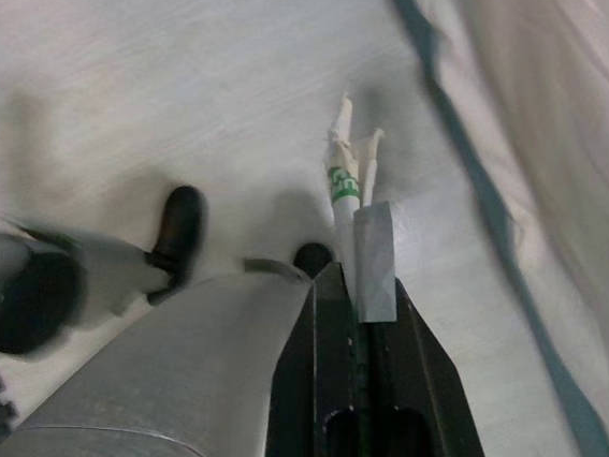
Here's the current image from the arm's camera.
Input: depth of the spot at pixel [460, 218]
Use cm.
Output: 60.8 cm, roughly.
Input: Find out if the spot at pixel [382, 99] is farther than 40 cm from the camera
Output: yes
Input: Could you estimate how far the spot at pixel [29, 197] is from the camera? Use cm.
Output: Roughly 64.0 cm from the viewpoint.
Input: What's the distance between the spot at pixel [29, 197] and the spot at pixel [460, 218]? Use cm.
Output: They're about 62.1 cm apart.
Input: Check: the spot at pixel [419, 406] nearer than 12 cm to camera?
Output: yes
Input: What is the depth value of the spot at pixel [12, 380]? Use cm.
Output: 72.0 cm.
